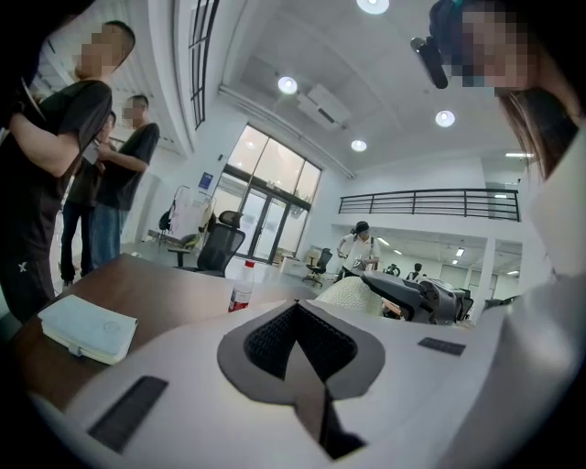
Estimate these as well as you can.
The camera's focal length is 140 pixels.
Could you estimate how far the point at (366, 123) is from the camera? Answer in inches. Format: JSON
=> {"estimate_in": 141.2}
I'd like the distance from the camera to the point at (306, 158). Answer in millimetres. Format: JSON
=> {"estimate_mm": 5244}
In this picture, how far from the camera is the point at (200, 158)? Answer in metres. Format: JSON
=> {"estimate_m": 3.113}
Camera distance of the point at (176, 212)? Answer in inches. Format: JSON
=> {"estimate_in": 105.9}
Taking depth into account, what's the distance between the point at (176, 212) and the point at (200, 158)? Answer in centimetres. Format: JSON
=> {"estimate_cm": 163.5}
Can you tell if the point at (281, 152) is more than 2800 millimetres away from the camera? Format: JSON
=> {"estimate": true}
